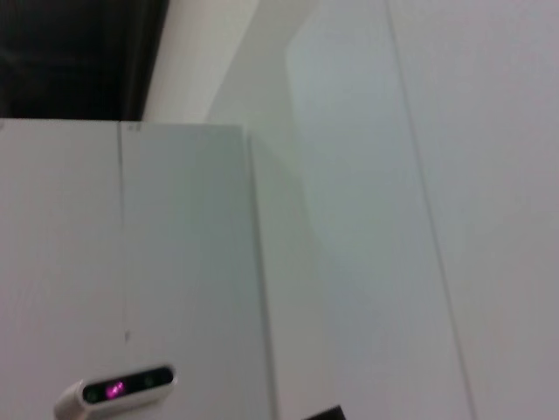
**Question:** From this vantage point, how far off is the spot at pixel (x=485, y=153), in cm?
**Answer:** The z-distance from the camera to the spot at pixel (x=485, y=153) is 64.3 cm.

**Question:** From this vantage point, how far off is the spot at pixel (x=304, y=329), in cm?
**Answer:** The z-distance from the camera to the spot at pixel (x=304, y=329) is 115.8 cm.

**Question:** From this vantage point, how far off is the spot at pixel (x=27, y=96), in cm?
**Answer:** The z-distance from the camera to the spot at pixel (x=27, y=96) is 370.2 cm.

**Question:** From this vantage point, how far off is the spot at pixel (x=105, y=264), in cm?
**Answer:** The z-distance from the camera to the spot at pixel (x=105, y=264) is 139.0 cm.

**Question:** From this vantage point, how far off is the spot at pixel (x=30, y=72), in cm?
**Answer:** The z-distance from the camera to the spot at pixel (x=30, y=72) is 351.0 cm.

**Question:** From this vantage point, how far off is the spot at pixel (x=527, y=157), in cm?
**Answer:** The z-distance from the camera to the spot at pixel (x=527, y=157) is 58.7 cm.

